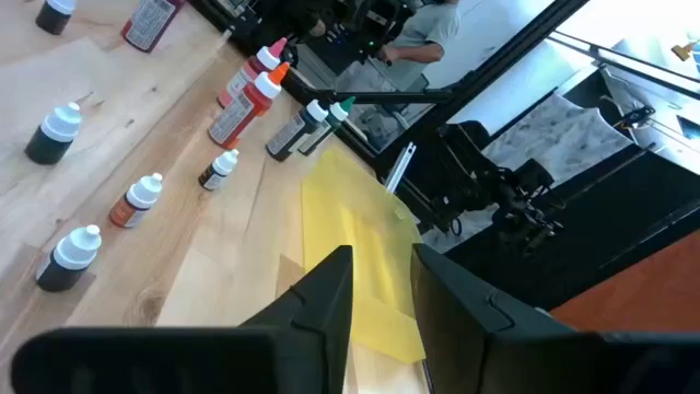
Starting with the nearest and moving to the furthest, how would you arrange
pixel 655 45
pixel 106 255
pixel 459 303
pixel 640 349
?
1. pixel 640 349
2. pixel 459 303
3. pixel 106 255
4. pixel 655 45

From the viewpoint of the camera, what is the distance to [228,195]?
0.35 meters

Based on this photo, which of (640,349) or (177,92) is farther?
(177,92)

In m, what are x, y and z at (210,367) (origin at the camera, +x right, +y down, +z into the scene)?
(-0.015, 0.017, 0.036)

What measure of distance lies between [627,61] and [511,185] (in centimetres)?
236.8

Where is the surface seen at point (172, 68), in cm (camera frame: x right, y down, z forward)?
(-21.1, -15.5, 41.1)

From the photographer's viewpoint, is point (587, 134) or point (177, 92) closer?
point (177, 92)

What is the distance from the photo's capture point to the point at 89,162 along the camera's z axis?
0.814 ft

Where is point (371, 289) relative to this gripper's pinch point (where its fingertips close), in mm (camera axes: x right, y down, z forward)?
(13, 94, 340)

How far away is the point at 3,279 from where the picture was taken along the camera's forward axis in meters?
0.17

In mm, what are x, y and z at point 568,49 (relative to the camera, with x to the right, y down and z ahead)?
(1436, -1006, 2337)

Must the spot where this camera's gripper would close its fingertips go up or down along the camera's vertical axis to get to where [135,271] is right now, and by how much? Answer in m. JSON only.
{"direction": "down", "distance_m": 0.027}

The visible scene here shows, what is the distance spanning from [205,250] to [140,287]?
0.06 meters

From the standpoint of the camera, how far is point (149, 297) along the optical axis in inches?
8.70

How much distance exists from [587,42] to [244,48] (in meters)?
2.59

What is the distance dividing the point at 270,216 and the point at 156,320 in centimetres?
17.8

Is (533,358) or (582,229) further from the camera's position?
(582,229)

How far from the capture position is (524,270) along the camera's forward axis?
0.75m

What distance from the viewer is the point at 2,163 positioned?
0.665 ft

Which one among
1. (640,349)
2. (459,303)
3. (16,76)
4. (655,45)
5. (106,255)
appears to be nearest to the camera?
(640,349)

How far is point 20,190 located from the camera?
200mm

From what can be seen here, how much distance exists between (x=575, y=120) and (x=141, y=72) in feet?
5.66

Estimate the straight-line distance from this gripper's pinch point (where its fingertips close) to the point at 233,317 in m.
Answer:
0.19

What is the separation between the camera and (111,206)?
0.787ft

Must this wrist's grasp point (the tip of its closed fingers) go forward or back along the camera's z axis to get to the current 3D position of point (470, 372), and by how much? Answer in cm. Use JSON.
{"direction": "back", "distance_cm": 4.4}

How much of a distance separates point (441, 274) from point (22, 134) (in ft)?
0.91

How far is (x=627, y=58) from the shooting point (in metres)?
2.24
